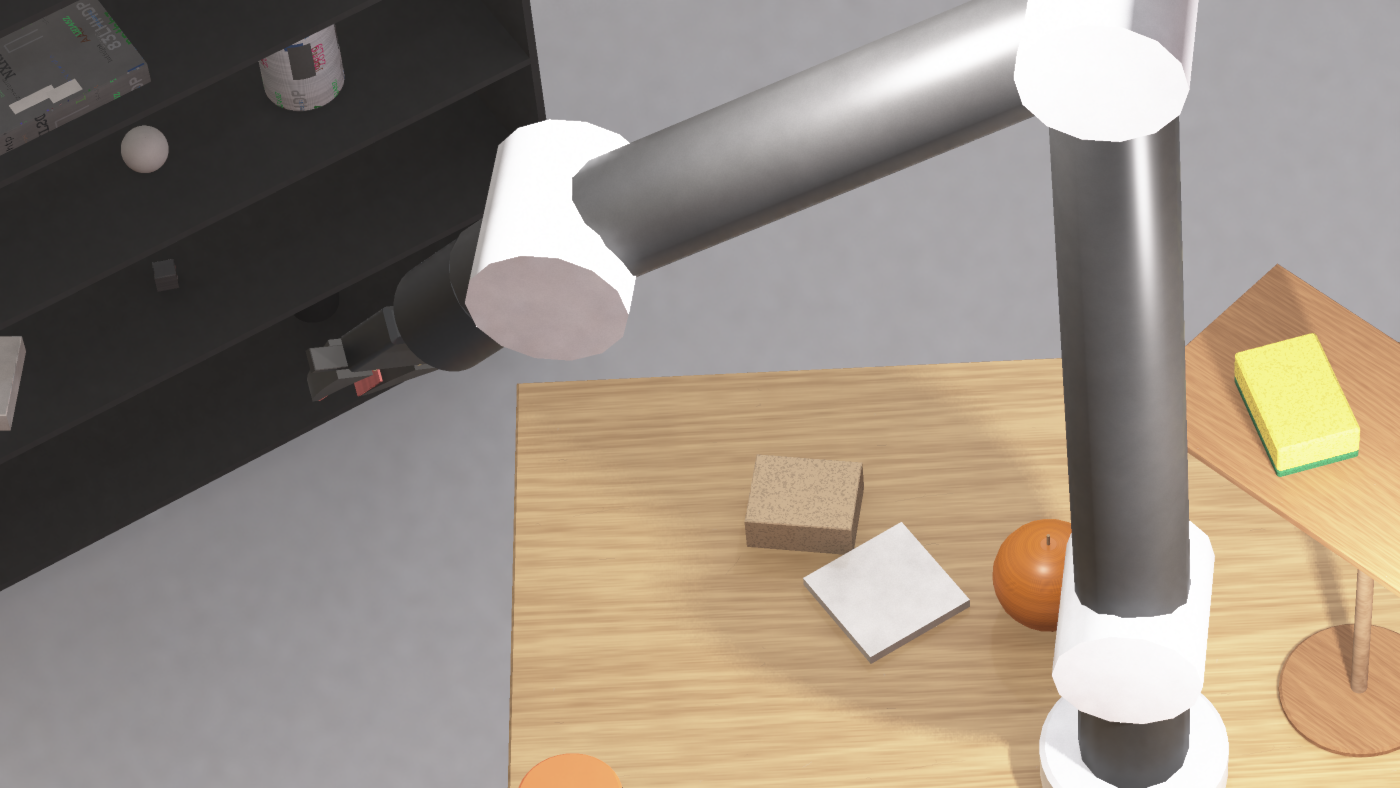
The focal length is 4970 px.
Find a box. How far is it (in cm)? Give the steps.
Position in the image: (804, 504)
Edge pixels: (748, 500), (860, 509)
Apparent span = sqrt((860 - 748)^2 + (509 - 500)^2) = 112 px
Actual span: about 8.2 cm
Depth = focal length * actual span / apparent span = 4970 * 8.2 / 112 = 363.9 cm
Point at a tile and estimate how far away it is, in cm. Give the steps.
Position in the image: (886, 592)
Edge pixels: (835, 621), (937, 563)
Apparent span = sqrt((937 - 835)^2 + (621 - 563)^2) = 117 px
Actual span: about 8.7 cm
Depth = focal length * actual span / apparent span = 4970 * 8.7 / 117 = 369.6 cm
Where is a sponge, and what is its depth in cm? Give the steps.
Position in the image: (1296, 405)
Edge pixels: (1270, 344), (1323, 464)
Apparent span = sqrt((1323 - 1270)^2 + (464 - 344)^2) = 131 px
Actual span: about 9.1 cm
Depth = focal length * actual span / apparent span = 4970 * 9.1 / 131 = 345.2 cm
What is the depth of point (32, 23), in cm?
434.7
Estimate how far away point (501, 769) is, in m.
4.475
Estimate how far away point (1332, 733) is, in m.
3.476
